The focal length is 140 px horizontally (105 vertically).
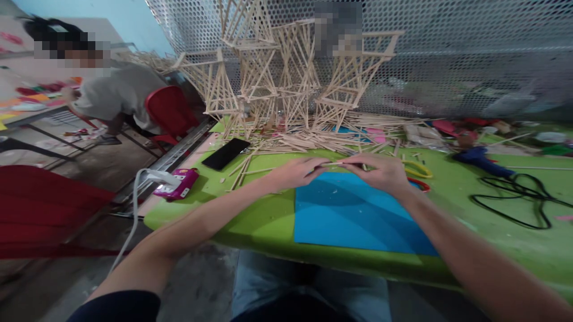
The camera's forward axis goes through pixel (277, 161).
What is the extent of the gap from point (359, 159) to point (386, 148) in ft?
0.92

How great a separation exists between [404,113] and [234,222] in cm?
79.1

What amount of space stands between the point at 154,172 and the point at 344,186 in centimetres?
43.3

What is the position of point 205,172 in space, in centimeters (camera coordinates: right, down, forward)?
(-20.7, 4.3, 40.7)

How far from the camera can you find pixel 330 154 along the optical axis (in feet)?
1.44

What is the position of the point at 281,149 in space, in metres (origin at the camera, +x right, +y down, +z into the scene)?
(0.015, -0.049, 0.460)

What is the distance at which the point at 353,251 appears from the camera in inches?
10.06

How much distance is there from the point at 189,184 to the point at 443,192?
0.62 metres

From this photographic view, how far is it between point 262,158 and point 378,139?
0.40 meters

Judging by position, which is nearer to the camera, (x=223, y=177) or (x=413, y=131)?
(x=223, y=177)

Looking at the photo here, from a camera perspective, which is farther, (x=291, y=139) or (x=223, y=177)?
(x=291, y=139)

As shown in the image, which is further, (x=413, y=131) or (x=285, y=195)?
(x=413, y=131)

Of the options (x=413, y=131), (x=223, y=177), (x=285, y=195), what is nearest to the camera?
(x=285, y=195)

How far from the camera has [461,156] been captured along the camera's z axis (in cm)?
40.7

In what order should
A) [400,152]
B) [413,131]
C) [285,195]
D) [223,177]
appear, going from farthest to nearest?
1. [413,131]
2. [400,152]
3. [223,177]
4. [285,195]

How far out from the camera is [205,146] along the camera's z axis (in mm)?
503

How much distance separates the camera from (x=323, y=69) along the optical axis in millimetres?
461

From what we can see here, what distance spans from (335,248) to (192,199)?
1.105 feet

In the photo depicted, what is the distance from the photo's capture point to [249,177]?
385mm

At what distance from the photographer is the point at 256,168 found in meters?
0.41

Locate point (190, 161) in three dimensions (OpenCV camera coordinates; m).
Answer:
(-0.277, 0.001, 0.450)

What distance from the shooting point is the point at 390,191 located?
24.7cm

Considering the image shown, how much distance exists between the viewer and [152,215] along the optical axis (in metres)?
0.32
